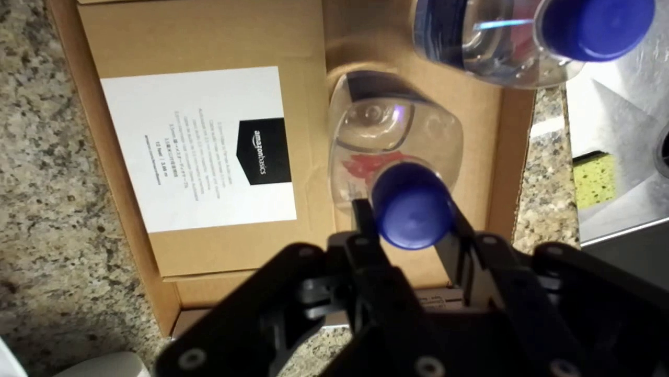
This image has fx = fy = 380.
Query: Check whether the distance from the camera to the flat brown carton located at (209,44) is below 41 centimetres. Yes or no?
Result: Yes
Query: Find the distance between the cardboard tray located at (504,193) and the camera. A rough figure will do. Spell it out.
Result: Thirty-four centimetres
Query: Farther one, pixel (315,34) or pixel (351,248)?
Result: Pixel (315,34)
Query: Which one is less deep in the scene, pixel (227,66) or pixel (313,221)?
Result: Pixel (227,66)
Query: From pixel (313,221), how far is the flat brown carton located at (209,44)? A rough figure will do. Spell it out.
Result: Sixteen centimetres
